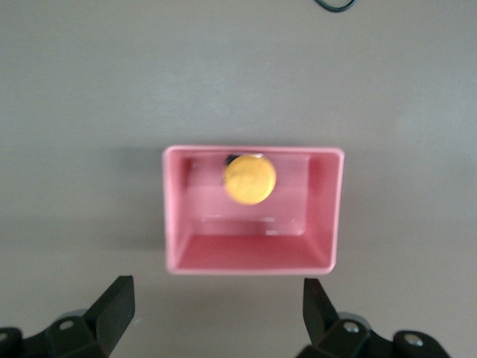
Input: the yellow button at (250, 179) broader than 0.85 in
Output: Yes.
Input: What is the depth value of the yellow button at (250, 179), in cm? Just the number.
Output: 22
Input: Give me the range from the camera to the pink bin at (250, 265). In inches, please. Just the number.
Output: 10
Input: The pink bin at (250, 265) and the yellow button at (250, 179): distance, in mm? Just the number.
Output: 85
